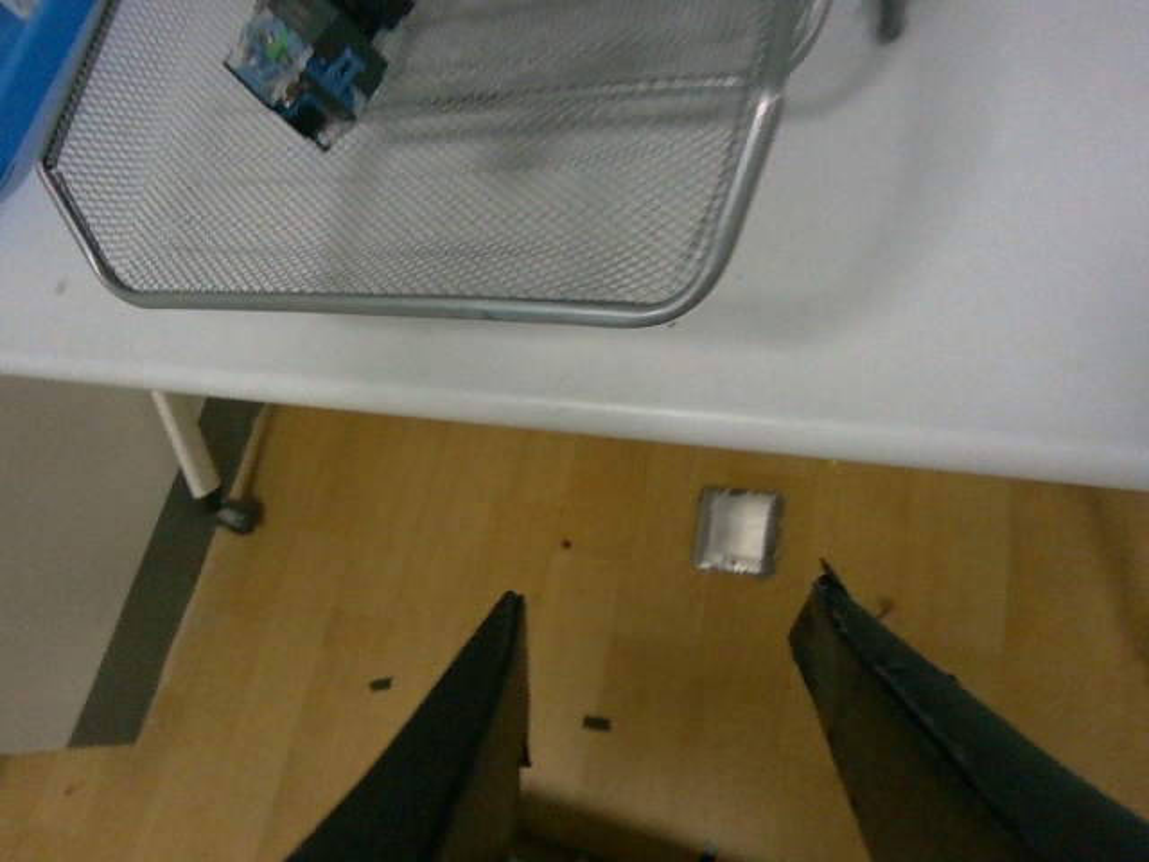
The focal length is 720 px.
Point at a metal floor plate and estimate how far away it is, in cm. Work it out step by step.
Location: (740, 534)
Endpoints: (733, 574), (742, 490)
Size in the image = sqrt((742 - 733)^2 + (574 - 490)^2) = 84 px
Real size ≈ 11.2 cm
Depth = focal length * real size / size in the image = 720 * 11.2 / 84 = 96.0 cm
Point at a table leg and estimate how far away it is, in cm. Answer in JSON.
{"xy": [189, 449], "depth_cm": 116.9}
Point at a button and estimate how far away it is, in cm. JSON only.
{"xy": [309, 52], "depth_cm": 23.1}
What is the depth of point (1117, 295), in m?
0.23
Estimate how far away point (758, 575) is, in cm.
92.5
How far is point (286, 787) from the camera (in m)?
1.05
